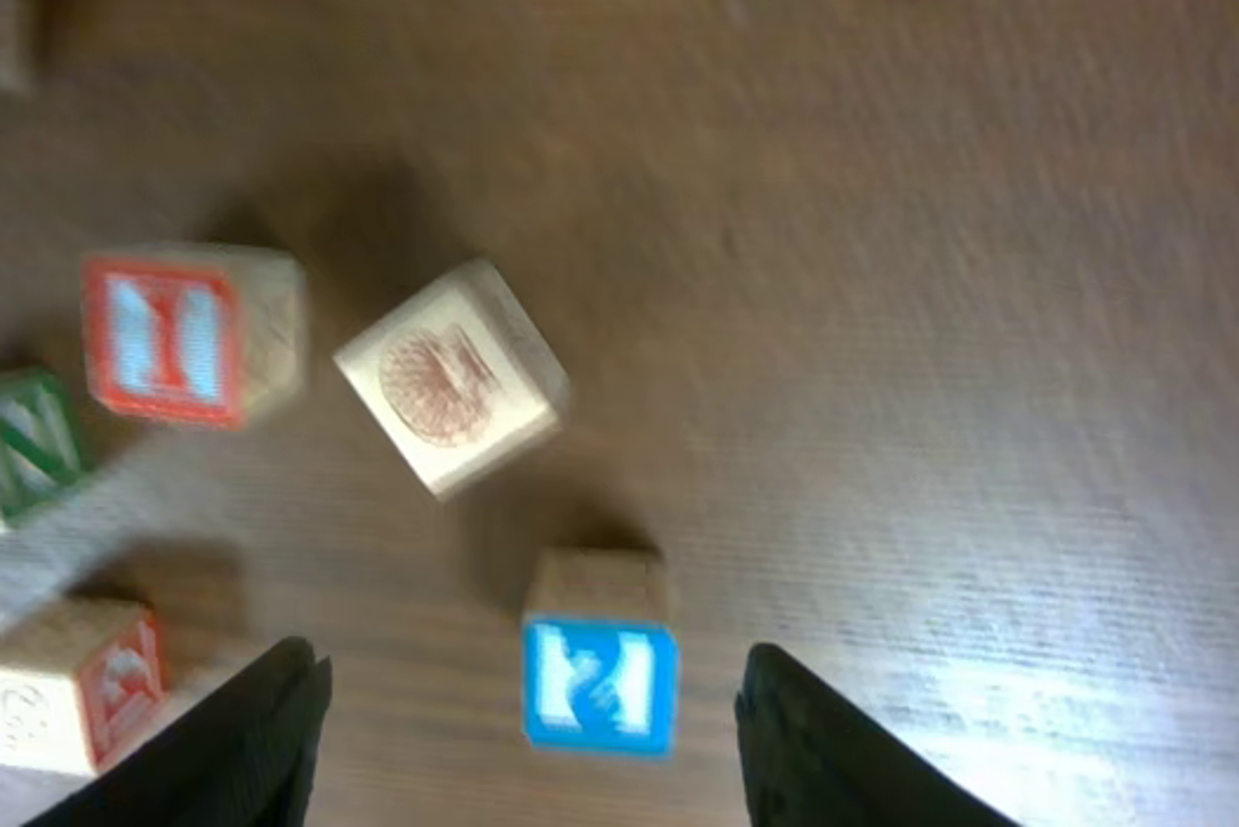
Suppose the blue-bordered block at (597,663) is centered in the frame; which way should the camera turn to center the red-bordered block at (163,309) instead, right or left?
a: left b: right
a
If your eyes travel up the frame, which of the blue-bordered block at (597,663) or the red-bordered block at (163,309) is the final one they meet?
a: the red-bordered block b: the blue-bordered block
a
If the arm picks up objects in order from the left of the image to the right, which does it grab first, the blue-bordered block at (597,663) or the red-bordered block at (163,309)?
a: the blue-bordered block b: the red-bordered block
b
